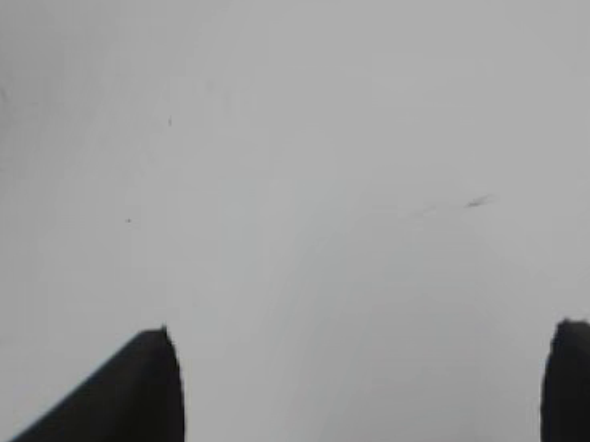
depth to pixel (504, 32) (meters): 0.45
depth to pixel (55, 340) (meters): 0.36
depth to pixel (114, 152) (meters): 0.42
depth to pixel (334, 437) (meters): 0.33
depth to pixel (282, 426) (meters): 0.33
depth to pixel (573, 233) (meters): 0.37
